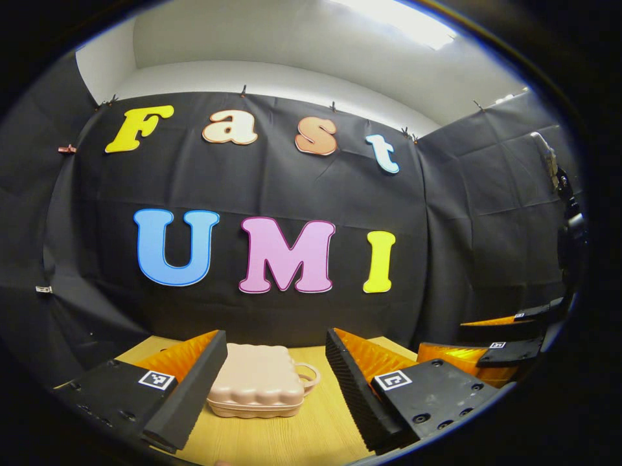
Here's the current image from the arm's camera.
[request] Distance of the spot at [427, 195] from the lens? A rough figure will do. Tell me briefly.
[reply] 1.03m.
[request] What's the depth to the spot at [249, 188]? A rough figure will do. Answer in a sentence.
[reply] The camera is 0.75m from the spot at [249, 188].
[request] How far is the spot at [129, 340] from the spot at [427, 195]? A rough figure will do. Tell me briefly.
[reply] 1.72m
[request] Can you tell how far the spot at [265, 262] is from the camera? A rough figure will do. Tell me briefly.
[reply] About 0.73m.
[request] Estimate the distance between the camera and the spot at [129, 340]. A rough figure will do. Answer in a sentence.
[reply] The depth is 0.52m.
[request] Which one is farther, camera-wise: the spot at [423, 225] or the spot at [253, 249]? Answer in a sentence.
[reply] The spot at [423, 225] is the more distant one.
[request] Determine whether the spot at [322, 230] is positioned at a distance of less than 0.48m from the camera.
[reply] No.
